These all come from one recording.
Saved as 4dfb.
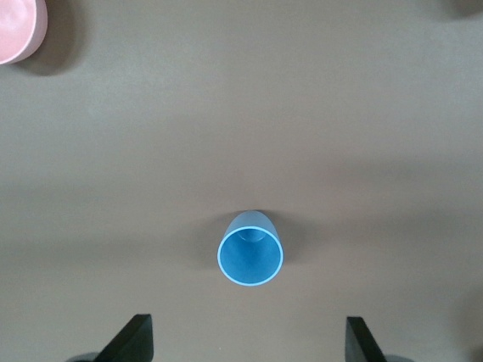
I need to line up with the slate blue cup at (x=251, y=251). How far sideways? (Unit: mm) left 19 mm
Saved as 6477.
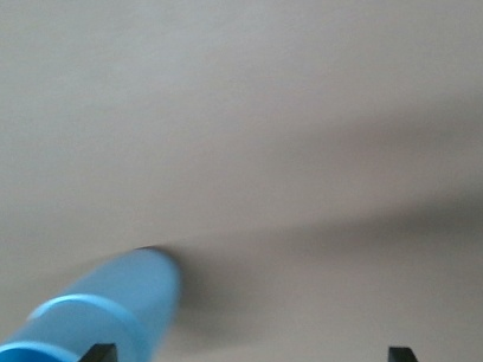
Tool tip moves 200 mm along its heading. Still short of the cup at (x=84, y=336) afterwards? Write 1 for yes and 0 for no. 0
